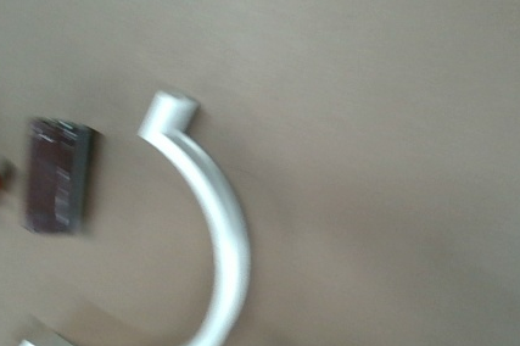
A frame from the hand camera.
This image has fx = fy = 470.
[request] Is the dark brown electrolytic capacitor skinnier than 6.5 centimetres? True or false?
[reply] True
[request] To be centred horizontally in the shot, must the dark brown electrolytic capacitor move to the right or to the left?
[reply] Right
